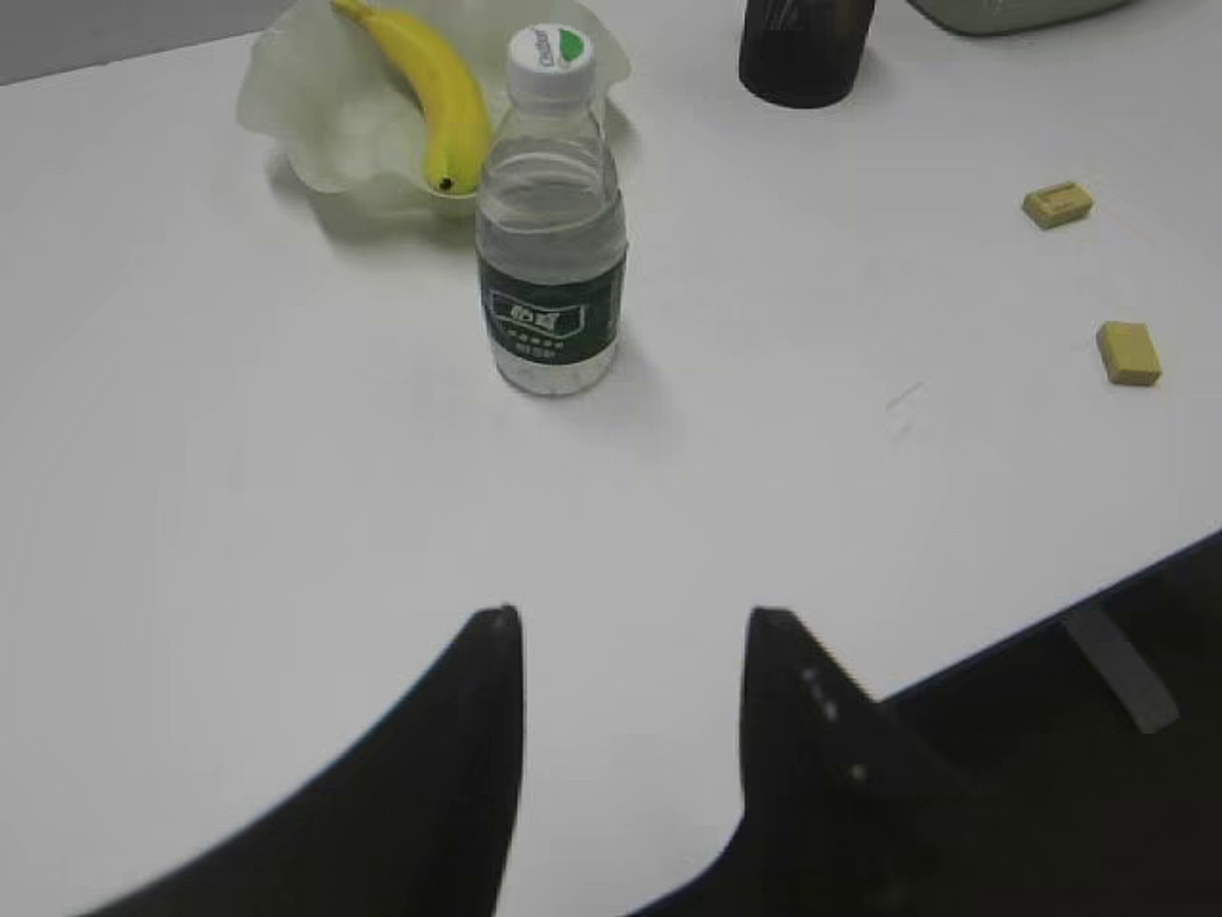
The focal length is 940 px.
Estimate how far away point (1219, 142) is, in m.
0.586
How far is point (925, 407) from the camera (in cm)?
45.5
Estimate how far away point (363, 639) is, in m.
0.376
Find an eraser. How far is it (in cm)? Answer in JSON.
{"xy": [1131, 358], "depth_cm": 46.4}
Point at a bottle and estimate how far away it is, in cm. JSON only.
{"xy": [548, 230], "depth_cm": 37.3}
